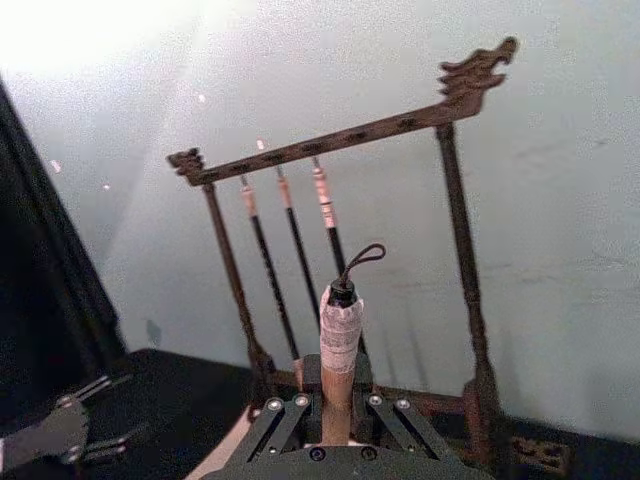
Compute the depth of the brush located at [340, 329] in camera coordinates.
12.2 cm
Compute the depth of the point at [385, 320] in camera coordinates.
49.6 cm
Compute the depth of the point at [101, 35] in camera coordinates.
62.2 cm
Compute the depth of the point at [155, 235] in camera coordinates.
73.2 cm
